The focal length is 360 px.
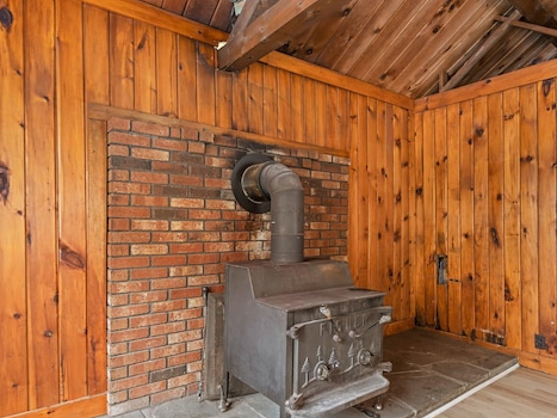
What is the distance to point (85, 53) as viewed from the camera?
2.13 metres

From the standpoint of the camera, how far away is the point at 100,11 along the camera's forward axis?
2.18 meters

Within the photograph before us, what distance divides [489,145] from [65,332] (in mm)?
3539

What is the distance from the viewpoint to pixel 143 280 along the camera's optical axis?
219 centimetres

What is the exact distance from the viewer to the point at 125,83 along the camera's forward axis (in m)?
2.23

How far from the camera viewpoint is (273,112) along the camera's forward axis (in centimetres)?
281

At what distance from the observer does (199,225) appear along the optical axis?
94.8 inches

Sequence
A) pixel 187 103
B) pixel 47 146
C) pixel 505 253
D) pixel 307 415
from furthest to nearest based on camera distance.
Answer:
pixel 505 253
pixel 187 103
pixel 47 146
pixel 307 415

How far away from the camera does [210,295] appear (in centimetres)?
237

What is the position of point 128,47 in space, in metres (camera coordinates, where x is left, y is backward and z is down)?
(0.88, -2.25, -0.95)

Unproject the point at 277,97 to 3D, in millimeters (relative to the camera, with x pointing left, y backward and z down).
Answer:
(2, -2838, -847)

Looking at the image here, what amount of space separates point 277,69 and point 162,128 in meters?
1.05

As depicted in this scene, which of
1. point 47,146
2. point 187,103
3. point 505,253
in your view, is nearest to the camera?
point 47,146

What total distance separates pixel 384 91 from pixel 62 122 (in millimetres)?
2724

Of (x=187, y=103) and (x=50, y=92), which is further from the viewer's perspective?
(x=187, y=103)

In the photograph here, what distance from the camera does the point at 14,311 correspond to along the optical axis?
6.28 feet

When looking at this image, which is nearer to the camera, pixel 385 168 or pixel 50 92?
pixel 50 92

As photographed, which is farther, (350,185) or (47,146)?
(350,185)

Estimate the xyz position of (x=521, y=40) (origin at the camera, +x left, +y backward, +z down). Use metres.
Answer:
(-2.21, -3.30, -1.52)

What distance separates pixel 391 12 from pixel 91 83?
2.18m

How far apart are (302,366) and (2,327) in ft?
5.02

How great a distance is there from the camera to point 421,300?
369 centimetres

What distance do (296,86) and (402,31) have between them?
3.27 ft
